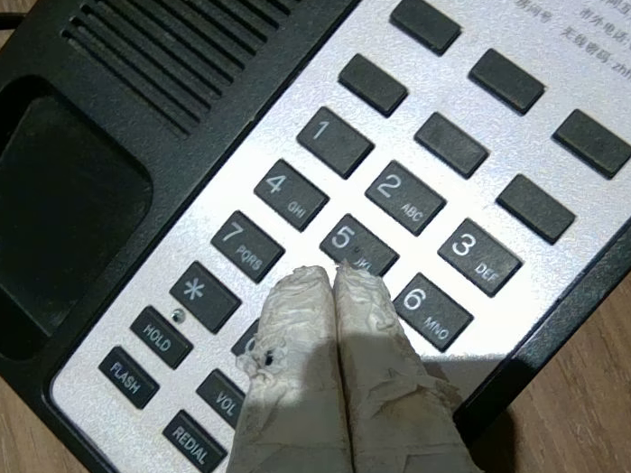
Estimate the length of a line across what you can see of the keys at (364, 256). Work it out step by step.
Physical size: about 1.4 cm
Edges: (332, 229), (384, 272)
Size in the image = sqrt((384 - 332)^2 + (272 - 229)^2) = 67 px
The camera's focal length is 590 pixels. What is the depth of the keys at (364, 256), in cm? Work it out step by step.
Distance = focal length * physical size / size in the image = 590 * 1.4 / 67 = 12.3 cm
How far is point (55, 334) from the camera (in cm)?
14.3
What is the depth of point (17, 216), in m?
0.159
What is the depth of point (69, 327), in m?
0.142
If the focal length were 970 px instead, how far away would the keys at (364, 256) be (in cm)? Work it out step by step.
Distance = focal length * physical size / size in the image = 970 * 1.4 / 67 = 20.3 cm
